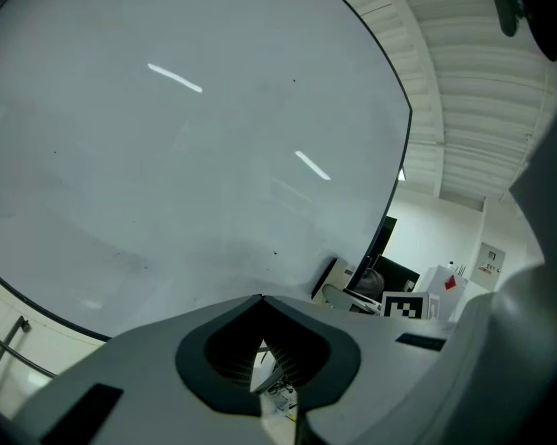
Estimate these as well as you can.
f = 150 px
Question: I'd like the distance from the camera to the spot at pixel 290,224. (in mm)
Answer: Roughly 235 millimetres from the viewpoint.

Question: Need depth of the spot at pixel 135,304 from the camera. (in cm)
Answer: 14.7 centimetres or so.

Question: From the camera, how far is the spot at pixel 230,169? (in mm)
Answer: Maybe 166 millimetres.

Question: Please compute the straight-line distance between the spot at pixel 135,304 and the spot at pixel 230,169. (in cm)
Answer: Around 23.4 centimetres, point to point.

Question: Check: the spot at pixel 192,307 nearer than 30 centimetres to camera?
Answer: yes

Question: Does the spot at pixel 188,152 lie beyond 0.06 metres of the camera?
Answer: yes

